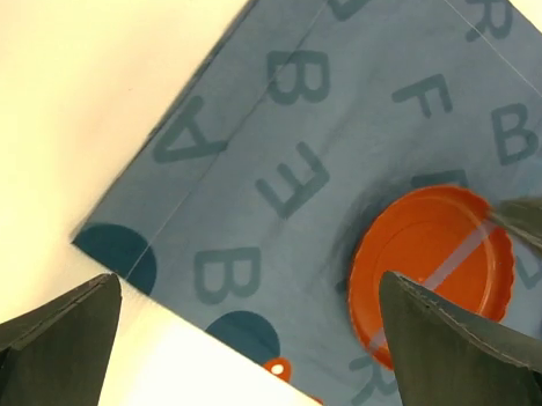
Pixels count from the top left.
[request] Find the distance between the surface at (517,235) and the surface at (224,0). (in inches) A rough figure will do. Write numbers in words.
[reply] Eleven inches
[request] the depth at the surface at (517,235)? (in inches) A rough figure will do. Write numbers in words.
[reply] Eleven inches
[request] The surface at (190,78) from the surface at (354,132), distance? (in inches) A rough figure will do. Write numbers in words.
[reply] Six inches
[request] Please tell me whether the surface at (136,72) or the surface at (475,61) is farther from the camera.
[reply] The surface at (475,61)
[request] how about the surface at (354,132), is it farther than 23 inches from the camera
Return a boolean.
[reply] False
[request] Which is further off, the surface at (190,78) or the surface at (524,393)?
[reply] The surface at (190,78)
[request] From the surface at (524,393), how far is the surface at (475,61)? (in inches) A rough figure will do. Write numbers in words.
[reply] Seventeen inches
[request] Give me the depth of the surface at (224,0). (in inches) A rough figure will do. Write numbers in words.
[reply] Fourteen inches
